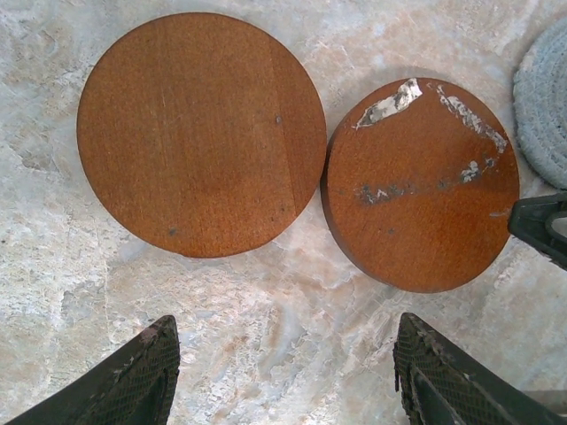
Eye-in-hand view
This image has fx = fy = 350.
The plain coaster seen at <203, 133> vs the grey woven mat seen at <544, 97>, which is nearer the lens?
Answer: The plain coaster
distance from camera to the scratched coaster seen at <421, 181>? Round it.
Answer: 17 cm
distance camera the surface at <205, 391>
Round it.
Answer: 16 cm
Estimate depth: the surface at <124, 110>. Round it.
Answer: 15 cm
Order the surface at <131, 186> and the surface at <561, 289> by distance to the camera: which is closest?
Answer: The surface at <131, 186>
What's the depth to the surface at <400, 42>? Round it.
Answer: 19 cm
The surface at <428, 135> is less than 40 cm from camera, true? Answer yes or no.
Answer: Yes
what is distance of the surface at <13, 144> to the camera
Round it.
Answer: 15 cm
